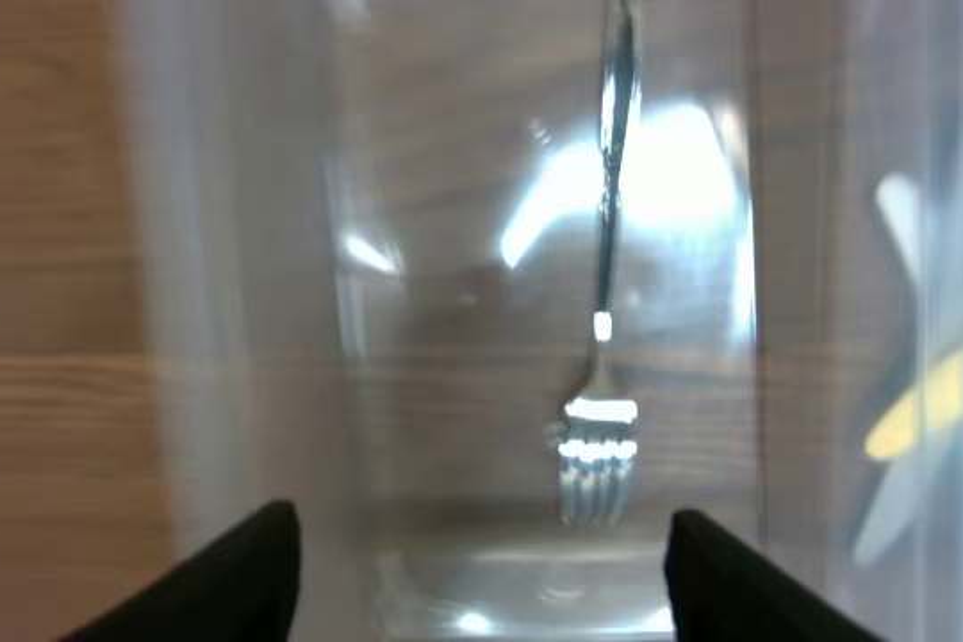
(1) If the image is read out row by row starting from the top, is the metal utensil handle at pixel (621, 36) reached before the metal fork at pixel (598, 416)? Answer in JSON.
Solution: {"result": "yes"}
(2) Suppose the metal fork at pixel (598, 416) was the goal and the gripper had been traveling to the right as the camera sees it. Has it overshot or stopped short? Answer in JSON.
Solution: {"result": "stopped short"}
